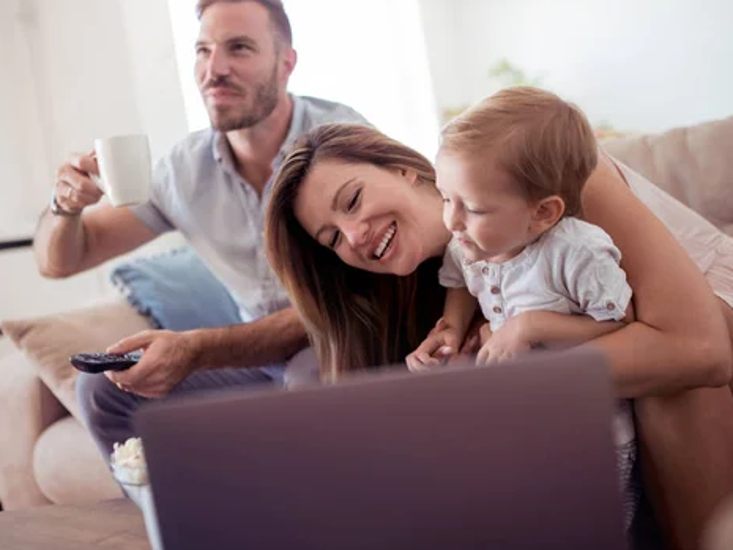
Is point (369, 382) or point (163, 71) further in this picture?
point (163, 71)

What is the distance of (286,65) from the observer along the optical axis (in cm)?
205

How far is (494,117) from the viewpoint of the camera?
106 centimetres

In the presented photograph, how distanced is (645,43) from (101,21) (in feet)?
11.2

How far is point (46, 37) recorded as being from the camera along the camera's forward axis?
11.0ft

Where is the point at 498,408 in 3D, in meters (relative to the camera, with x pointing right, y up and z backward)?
(0.08, -0.08, -0.53)

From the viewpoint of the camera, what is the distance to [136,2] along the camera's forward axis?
3.18 m

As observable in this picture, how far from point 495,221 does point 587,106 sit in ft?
15.4

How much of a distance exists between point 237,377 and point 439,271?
2.56ft

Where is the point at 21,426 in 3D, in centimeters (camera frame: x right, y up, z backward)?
(-83, -36, -208)

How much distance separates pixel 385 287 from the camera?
1462 millimetres

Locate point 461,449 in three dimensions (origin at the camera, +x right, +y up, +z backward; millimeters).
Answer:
(59, -109, -543)

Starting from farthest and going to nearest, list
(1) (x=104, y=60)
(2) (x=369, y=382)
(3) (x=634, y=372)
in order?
(1) (x=104, y=60) → (3) (x=634, y=372) → (2) (x=369, y=382)

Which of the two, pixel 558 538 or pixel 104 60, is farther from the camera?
pixel 104 60

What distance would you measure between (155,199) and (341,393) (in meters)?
1.61

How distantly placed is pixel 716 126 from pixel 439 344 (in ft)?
3.32

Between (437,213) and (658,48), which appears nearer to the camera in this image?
(437,213)

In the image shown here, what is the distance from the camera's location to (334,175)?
53.7 inches

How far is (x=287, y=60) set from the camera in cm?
206

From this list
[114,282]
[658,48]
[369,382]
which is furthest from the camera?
[658,48]

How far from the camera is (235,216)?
78.3 inches

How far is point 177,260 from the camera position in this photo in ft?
8.06

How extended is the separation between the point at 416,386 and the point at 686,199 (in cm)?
154
